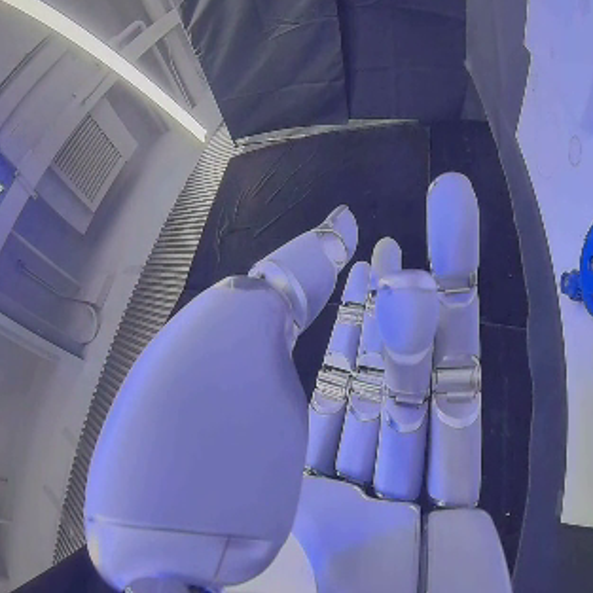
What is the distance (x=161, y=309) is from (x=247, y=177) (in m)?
0.666

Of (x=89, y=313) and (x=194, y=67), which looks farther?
(x=194, y=67)

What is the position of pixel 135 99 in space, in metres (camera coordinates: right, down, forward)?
(-1.200, -1.239, 1.540)

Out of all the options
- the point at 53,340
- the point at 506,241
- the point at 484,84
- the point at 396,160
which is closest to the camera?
the point at 484,84

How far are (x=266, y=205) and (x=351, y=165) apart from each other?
0.374m

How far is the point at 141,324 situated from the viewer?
1.205 m

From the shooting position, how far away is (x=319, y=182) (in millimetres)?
1009

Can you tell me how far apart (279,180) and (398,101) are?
595 mm

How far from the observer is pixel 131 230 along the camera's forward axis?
1.618 metres

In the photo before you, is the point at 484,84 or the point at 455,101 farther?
the point at 455,101

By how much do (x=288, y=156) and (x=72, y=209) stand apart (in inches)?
57.68

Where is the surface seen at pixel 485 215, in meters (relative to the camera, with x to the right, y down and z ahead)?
(0.660, -0.240, 0.754)

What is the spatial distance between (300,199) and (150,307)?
871mm

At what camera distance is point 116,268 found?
1535 millimetres

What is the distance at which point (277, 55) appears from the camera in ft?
2.984

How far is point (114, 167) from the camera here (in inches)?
59.15

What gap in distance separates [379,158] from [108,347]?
1.773m

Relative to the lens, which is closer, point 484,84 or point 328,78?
point 484,84

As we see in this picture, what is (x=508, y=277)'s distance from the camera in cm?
66.3

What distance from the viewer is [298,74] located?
0.957 meters

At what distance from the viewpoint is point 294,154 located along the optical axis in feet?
3.715

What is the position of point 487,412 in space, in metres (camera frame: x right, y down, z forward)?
(0.538, 0.244, 0.575)

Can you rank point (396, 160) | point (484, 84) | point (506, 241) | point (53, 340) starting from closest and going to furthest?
1. point (484, 84)
2. point (506, 241)
3. point (396, 160)
4. point (53, 340)
